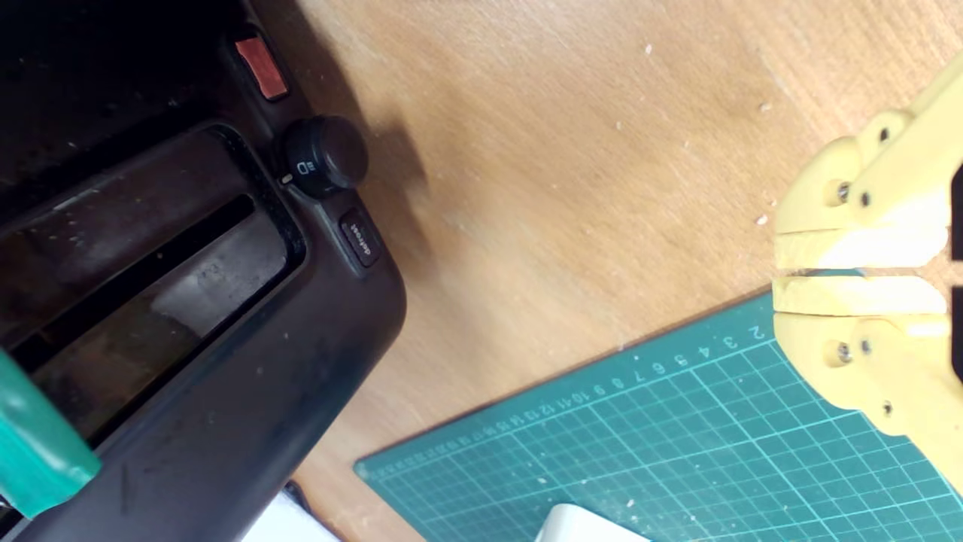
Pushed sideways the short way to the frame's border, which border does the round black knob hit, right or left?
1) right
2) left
2) left
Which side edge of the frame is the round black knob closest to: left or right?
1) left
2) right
1) left
